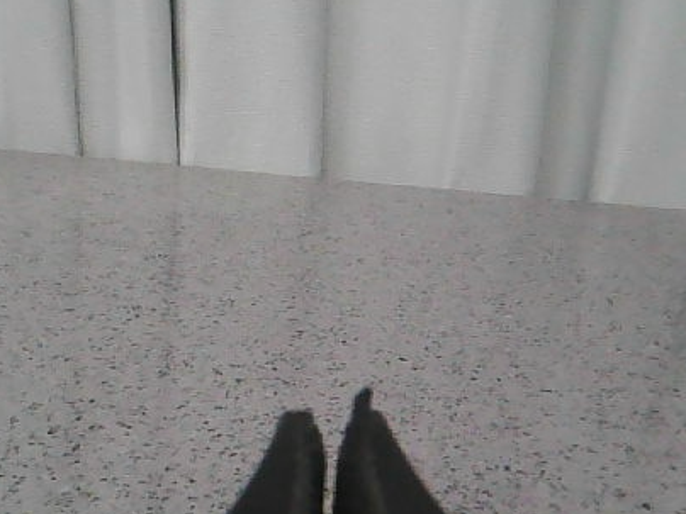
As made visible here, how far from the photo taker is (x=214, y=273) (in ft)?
1.427

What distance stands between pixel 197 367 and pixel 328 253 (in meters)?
0.149

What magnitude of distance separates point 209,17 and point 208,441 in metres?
0.361

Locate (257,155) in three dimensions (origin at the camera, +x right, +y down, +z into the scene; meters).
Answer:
(-0.063, -0.075, 0.610)

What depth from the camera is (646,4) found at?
56.8 cm

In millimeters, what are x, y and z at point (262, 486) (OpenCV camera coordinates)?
(-9, 24, 90)

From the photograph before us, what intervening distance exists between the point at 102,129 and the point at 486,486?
432 mm

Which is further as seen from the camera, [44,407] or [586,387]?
[586,387]

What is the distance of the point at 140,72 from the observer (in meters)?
0.589

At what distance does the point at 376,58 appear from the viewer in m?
0.611

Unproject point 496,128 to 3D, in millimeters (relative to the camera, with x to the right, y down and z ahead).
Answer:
(109, -92, 594)

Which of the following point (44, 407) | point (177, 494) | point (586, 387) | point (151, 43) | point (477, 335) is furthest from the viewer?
point (151, 43)

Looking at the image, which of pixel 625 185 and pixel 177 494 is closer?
pixel 177 494

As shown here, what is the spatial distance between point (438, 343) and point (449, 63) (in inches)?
10.96

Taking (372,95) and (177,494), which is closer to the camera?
(177,494)

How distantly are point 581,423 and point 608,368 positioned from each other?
5.2 cm

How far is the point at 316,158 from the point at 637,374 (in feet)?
1.029

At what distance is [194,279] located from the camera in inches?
16.77

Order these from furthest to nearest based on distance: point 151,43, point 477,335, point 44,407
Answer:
point 151,43
point 477,335
point 44,407

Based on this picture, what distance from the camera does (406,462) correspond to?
0.320 ft

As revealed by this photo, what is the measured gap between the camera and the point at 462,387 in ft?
1.137

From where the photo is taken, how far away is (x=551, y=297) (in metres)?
0.442

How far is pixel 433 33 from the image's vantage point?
1.943 feet
